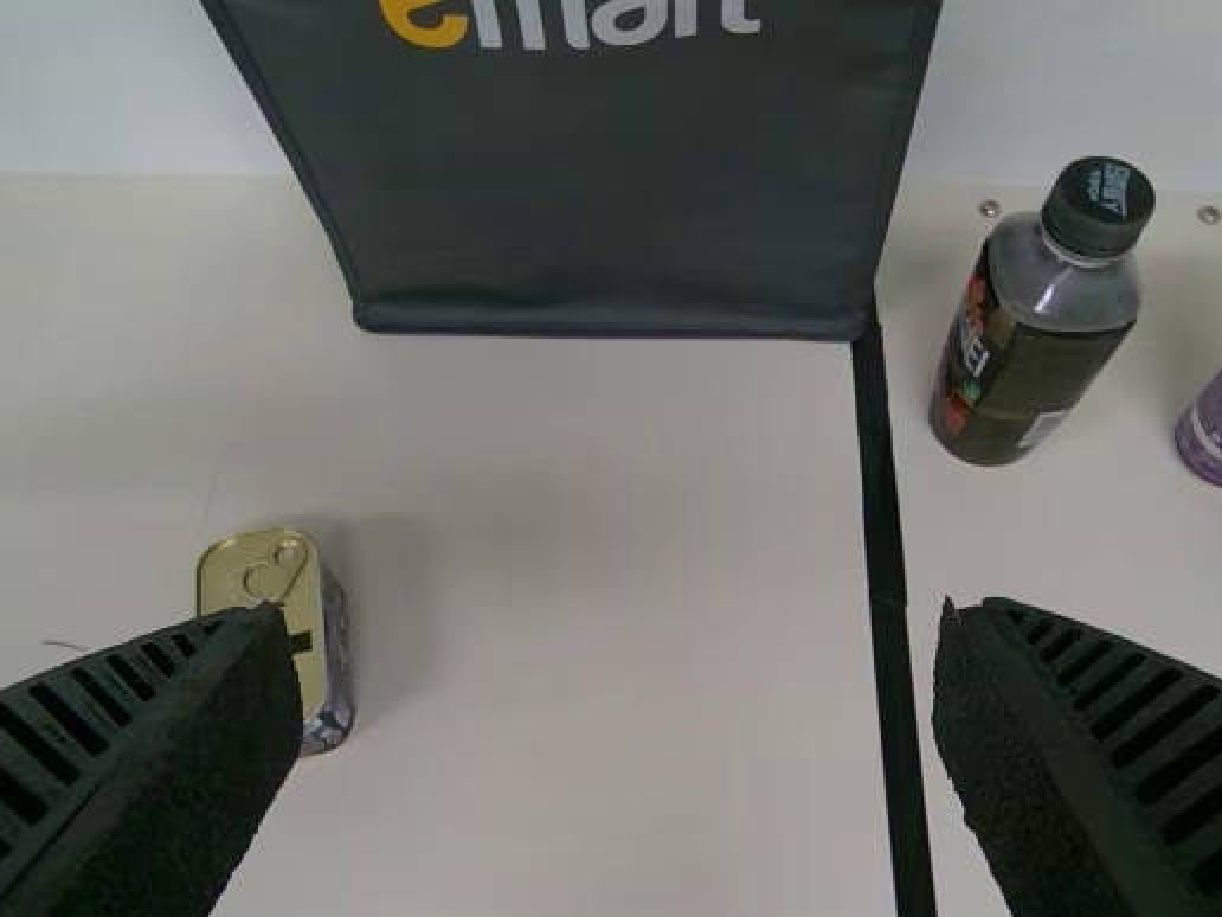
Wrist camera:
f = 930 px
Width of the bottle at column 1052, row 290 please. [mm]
It measures about 72 mm.
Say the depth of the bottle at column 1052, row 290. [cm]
Maybe 39.7 cm.
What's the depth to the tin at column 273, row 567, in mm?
It's about 431 mm away.
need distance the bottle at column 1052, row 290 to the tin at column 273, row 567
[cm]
It's about 37.0 cm.
